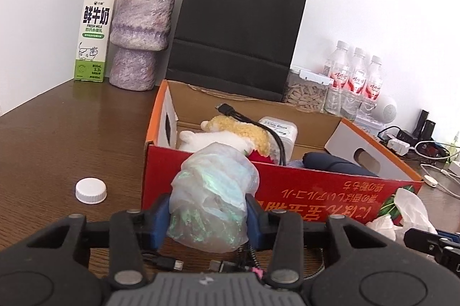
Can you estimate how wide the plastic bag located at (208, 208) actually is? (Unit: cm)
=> 3.7
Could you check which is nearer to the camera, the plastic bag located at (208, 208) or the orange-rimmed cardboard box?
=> plastic bag
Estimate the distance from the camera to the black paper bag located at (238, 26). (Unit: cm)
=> 51.9
